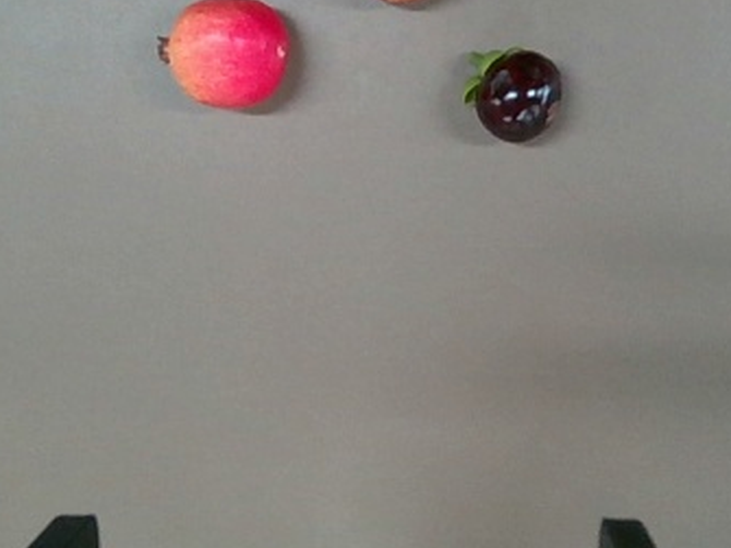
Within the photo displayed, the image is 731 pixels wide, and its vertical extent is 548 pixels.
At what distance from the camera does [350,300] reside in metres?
0.637

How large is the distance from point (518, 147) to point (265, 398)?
0.270 m

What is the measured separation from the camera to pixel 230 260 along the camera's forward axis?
2.102 feet

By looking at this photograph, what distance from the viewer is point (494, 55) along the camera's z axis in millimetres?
561

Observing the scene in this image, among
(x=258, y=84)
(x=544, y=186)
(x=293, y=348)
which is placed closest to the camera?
(x=258, y=84)

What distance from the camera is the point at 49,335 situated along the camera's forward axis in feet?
2.194

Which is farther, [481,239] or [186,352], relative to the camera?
[186,352]

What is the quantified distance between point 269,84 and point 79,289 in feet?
0.745

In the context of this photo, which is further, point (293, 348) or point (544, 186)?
point (293, 348)

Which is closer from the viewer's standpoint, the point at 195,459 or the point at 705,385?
the point at 705,385

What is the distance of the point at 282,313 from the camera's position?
644 mm

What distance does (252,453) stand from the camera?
2.201 ft

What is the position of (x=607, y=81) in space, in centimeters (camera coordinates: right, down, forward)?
(17.1, -13.5, 58.4)

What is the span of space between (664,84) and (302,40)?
0.258 m

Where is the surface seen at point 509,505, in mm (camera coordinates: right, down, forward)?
(112, 179, 657)

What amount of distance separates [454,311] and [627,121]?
0.185 metres

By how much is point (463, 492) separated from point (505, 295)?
0.523 ft

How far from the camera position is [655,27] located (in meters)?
0.573

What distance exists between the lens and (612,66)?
0.582 metres

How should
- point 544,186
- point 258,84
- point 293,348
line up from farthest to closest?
1. point 293,348
2. point 544,186
3. point 258,84

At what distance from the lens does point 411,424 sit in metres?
0.652

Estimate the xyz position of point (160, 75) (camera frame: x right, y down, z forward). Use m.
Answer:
(-0.149, -0.145, 0.617)

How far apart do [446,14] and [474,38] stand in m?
0.026
